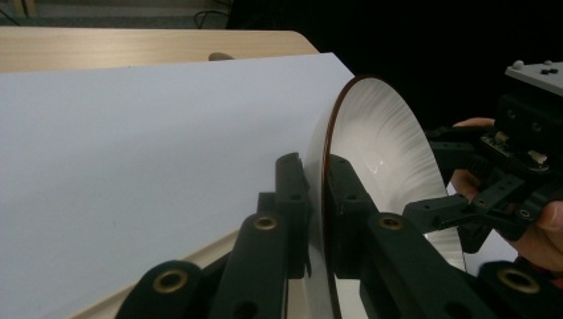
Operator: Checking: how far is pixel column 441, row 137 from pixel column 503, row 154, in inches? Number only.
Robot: 1.8
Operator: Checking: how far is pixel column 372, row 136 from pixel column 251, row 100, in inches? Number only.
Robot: 9.3
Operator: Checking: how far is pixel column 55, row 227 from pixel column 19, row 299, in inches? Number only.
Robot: 2.0
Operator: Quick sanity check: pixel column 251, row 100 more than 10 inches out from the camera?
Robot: Yep.
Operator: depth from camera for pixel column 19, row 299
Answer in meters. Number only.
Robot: 0.185
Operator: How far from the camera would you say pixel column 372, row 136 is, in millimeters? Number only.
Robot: 198
